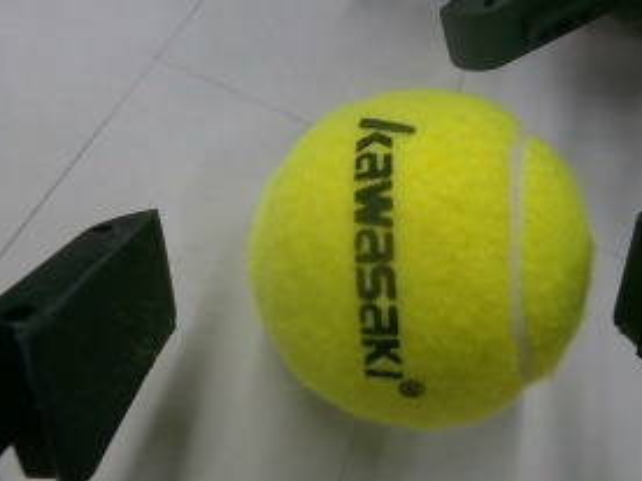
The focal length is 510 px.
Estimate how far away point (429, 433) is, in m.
0.126
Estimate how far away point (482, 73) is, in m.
0.190
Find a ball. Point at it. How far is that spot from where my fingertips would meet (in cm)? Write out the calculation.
Where the fingertips would meet: pixel (385, 257), depth ≈ 10.8 cm
Ball: pixel (424, 256), depth ≈ 7.5 cm
Ahead = object depth - fingertip depth = 7.5 - 10.8 = -3.3 cm
Right of the fingertips ≈ 0.4 cm
Down from the fingertips ≈ 0.1 cm
Total distance = √(ahead² + right² + down²) = √((-3.3)² + 0.4² + 0.1²) = 3.3 cm
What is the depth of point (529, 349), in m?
0.081
